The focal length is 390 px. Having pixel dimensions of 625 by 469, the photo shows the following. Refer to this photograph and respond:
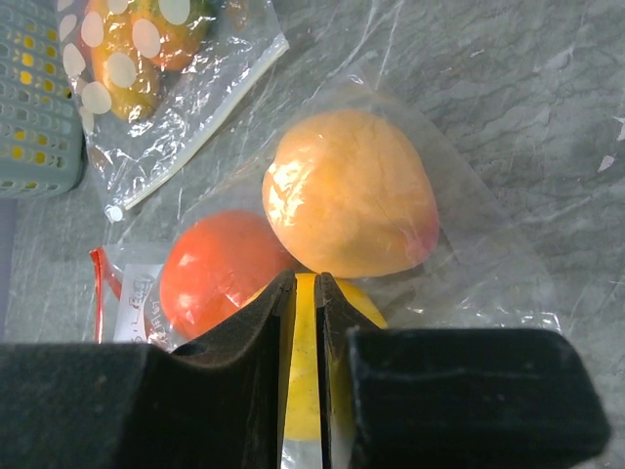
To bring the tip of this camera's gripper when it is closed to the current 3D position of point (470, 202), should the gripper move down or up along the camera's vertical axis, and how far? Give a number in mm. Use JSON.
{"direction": "up", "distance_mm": 32}

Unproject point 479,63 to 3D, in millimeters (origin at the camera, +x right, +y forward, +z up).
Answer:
(83, 197, 87)

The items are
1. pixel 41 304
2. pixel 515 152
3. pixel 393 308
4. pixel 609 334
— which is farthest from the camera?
pixel 41 304

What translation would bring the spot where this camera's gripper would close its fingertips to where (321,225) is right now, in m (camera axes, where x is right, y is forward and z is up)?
(0.004, 0.012, 0.020)

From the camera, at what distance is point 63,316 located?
496 mm

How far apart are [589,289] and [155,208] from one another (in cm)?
35.5

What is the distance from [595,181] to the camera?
0.534 feet

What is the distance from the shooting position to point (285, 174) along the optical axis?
0.169 meters

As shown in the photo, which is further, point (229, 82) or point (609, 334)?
point (229, 82)

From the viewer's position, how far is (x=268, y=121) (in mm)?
290

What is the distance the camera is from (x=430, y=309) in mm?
202

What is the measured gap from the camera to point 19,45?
1.435 ft

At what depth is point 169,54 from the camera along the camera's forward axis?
0.322 metres

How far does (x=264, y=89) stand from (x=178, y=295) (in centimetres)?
17.4

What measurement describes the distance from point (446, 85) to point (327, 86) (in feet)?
0.275

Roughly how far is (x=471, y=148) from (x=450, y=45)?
60 millimetres

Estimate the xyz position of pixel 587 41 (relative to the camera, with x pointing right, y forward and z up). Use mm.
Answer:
(119, 169, 85)

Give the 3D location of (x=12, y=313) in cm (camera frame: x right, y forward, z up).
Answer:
(-50.8, 62.6, -13.4)

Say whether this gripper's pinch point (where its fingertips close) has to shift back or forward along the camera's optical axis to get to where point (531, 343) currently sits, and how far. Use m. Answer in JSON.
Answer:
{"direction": "back", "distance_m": 0.115}

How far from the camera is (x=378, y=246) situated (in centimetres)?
16.3

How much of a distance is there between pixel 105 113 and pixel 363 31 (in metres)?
0.258

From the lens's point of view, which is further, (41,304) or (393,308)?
(41,304)

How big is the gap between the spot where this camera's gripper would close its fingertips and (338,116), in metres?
0.072

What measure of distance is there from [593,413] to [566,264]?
161 millimetres

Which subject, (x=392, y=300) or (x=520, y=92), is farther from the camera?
(x=392, y=300)

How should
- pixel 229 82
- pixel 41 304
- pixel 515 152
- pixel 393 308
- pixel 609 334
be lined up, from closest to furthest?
1. pixel 609 334
2. pixel 515 152
3. pixel 393 308
4. pixel 229 82
5. pixel 41 304

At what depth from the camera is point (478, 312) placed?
0.187 meters
